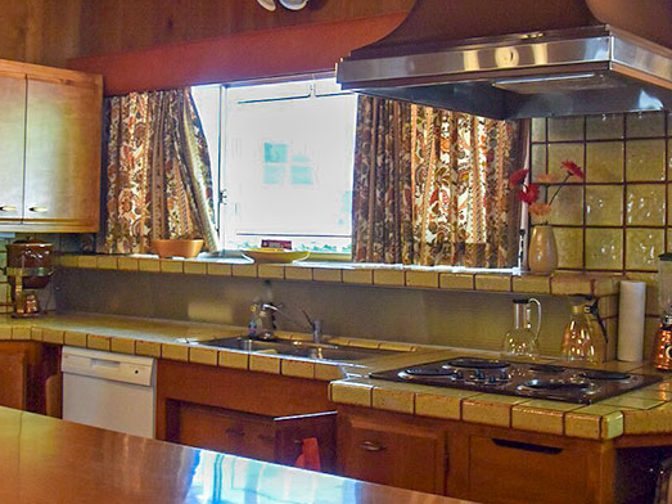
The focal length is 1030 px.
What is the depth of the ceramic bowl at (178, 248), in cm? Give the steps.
Endpoints: (151, 248), (203, 248)
True size ≈ 22.8 cm
Apparent size = 203 − 151 = 52 px
Depth = focal length × true size / apparent size = 1030 × 22.8 / 52 = 451.6 cm
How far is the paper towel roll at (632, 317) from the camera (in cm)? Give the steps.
Endpoints: (633, 279), (629, 363)
True size ≈ 27.9 cm
Apparent size = √((633 − 629)² + (363 − 279)²) = 84 px
Depth = focal length × true size / apparent size = 1030 × 27.9 / 84 = 342.1 cm
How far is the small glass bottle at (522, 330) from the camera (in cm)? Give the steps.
Endpoints: (527, 297), (520, 356)
True size ≈ 20.3 cm
Apparent size = √((527 − 520)² + (356 − 297)²) = 59 px
Depth = focal length × true size / apparent size = 1030 × 20.3 / 59 = 354.4 cm
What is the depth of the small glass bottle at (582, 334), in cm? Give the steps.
Endpoints: (584, 295), (584, 364)
True size ≈ 22.8 cm
Apparent size = 364 − 295 = 69 px
Depth = focal length × true size / apparent size = 1030 × 22.8 / 69 = 340.3 cm
